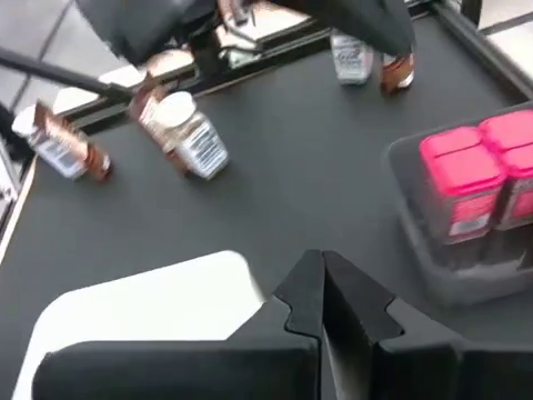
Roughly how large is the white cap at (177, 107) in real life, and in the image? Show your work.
Physical span ≈ 4.8 cm
Edges: (161, 124), (190, 95)
Span in the image = sqrt((190 - 161)^2 + (124 - 95)^2) = 41 px
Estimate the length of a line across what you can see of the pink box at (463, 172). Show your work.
Physical span ≈ 10.0 cm
Edges: (459, 128), (469, 238)
Span in the image = sqrt((469 - 459)^2 + (238 - 128)^2) = 110 px
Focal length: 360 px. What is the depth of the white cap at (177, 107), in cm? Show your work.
Depth = focal length * physical span / span in the image = 360 * 4.8 / 41 = 42.1 cm
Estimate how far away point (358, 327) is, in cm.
6.9
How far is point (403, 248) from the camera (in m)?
0.352
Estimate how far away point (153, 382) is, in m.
0.035
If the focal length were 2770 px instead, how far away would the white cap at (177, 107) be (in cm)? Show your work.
Depth = focal length * physical span / span in the image = 2770 * 4.8 / 41 = 324.3 cm
